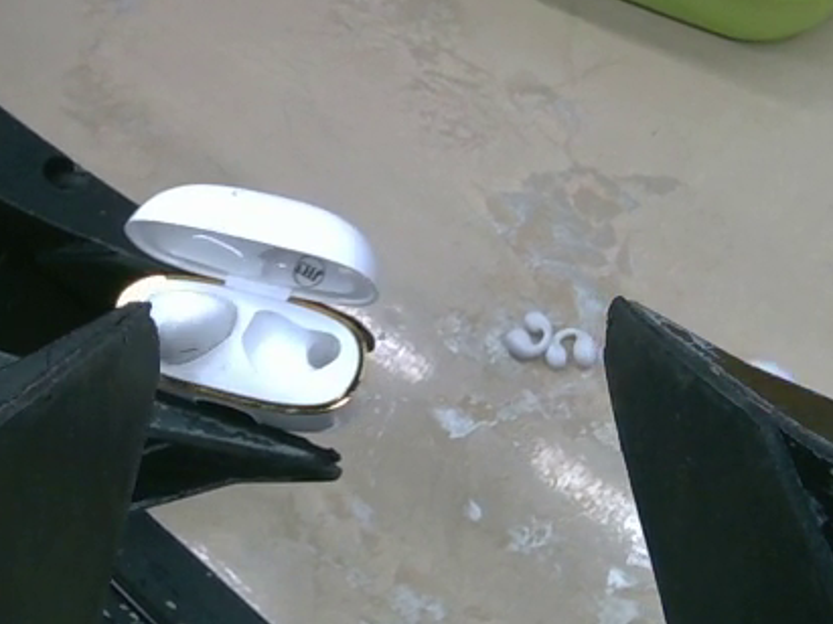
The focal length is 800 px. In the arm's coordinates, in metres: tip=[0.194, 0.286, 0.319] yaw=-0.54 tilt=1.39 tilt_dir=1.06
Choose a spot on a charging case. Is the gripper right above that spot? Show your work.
Charging case: pixel (256, 333)
Spot straight below the gripper: (471, 540)
Error right in the image ≈ -0.027 m
Error up in the image ≈ 0.002 m
Image right, in the arm's axes = (cos(yaw), sin(yaw)) = (cos(-0.54), sin(-0.54)) = (0.858, -0.514)
Image up, in the arm's axes = (-sin(yaw), cos(yaw)) = (0.514, 0.858)
Move = error right × image right + error up × image up = -0.027 × (0.858, -0.514) + 0.002 × (0.514, 0.858) = (-0.022, 0.016) m
Goal = tip + move = (0.194, 0.286) + (-0.022, 0.016) = (0.172, 0.302) m
Distance to move = √((-0.022)² + 0.016²) = 0.027 m
Lined up (within 0.02 m)? 0.027 ≥ 0.02, so no
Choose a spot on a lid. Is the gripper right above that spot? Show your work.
Lid: pixel (264, 242)
Spot straight below the gripper: (471, 540)
Error right in the image ≈ -0.021 m
Error up in the image ≈ 0.014 m
Image right, in the arm's axes = (cos(yaw), sin(yaw)) = (cos(-0.54), sin(-0.54)) = (0.858, -0.514)
Image up, in the arm's axes = (-sin(yaw), cos(yaw)) = (0.514, 0.858)
Move = error right × image right + error up × image up = -0.021 × (0.858, -0.514) + 0.014 × (0.514, 0.858) = (-0.011, 0.023) m
Goal = tip + move = (0.194, 0.286) + (-0.011, 0.023) = (0.183, 0.309) m
Distance to move = √((-0.011)² + 0.023²) = 0.025 m
Lined up (within 0.02 m)? 0.025 ≥ 0.02, so no
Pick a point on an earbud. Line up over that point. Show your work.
Earbud: pixel (517, 341)
Spot straight below the gripper: (471, 540)
Error right in the image ≈ 0.030 m
Error up in the image ≈ 0.101 m
Image right, in the arm's axes = (cos(yaw), sin(yaw)) = (cos(-0.54), sin(-0.54)) = (0.858, -0.514)
Image up, in the arm's axes = (-sin(yaw), cos(yaw)) = (0.514, 0.858)
Move = error right × image right + error up × image up = 0.030 × (0.858, -0.514) + 0.101 × (0.514, 0.858) = (0.078, 0.071) m
Goal = tip + move = (0.194, 0.286) + (0.078, 0.071) = (0.272, 0.357) m
Distance to move = √(0.078² + 0.071²) = 0.105 m
Lined up to begin with (within 0.02 m)? 0.105 ≥ 0.02, so no
